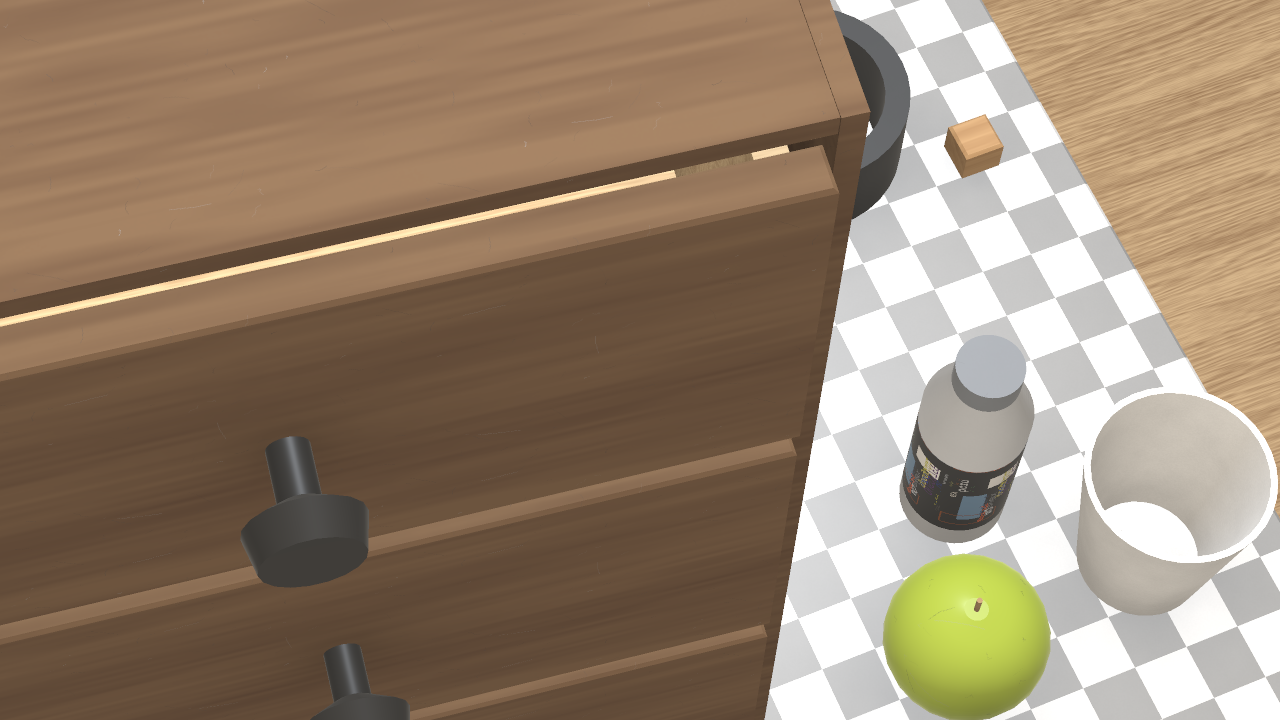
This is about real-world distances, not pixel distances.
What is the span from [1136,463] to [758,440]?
56.2 centimetres

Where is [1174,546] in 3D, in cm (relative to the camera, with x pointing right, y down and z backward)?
(24.7, 8.6, -114.6)

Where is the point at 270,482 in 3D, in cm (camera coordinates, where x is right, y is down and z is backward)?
(-8.2, 2.7, -55.2)

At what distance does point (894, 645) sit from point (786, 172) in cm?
60.0

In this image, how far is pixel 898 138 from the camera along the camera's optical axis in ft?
3.925

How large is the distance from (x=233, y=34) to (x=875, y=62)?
73.6 cm

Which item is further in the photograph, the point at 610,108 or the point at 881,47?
the point at 881,47

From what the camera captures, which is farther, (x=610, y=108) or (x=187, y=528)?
(x=187, y=528)

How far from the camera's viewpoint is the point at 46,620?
0.593 meters

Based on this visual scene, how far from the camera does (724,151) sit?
0.501m

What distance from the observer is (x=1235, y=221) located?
2.227 metres

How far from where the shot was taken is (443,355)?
1.709 ft

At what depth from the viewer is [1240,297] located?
7.189ft

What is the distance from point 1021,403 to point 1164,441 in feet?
0.299

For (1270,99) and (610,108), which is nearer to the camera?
(610,108)

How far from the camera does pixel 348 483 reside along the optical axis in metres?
0.563

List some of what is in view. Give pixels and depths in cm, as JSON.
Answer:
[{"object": "cup", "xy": [1169, 497], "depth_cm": 114.6}, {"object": "bottle", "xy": [968, 441], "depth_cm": 106.2}]

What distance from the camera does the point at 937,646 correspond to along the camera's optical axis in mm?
1060
